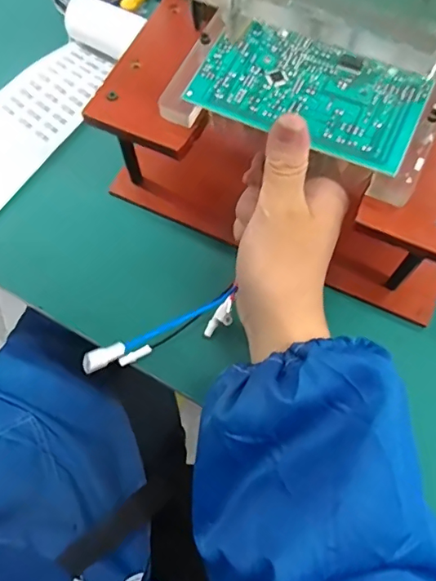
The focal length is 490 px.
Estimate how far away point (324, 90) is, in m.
0.280
